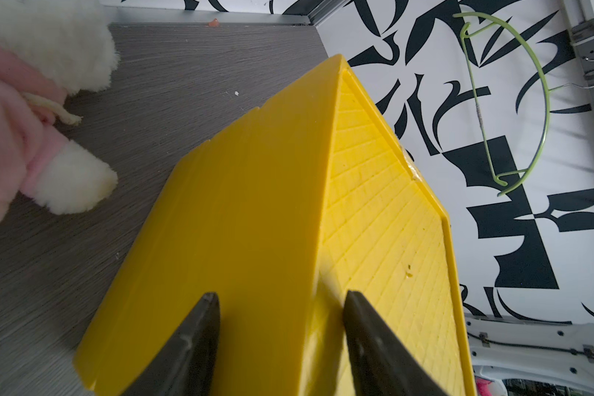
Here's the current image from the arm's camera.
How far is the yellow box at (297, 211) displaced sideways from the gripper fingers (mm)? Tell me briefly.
Something like 8 mm to the right.
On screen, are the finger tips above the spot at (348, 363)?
Yes.
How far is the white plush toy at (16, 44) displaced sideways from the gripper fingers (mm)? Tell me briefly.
Something like 155 mm to the left.
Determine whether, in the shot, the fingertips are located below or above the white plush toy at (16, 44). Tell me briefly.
The fingertips appear below the white plush toy at (16, 44) in the shot.
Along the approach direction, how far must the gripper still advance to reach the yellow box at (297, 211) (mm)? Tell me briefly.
Roughly 21 mm.
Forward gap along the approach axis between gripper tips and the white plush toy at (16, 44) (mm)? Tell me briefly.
Approximately 100 mm.
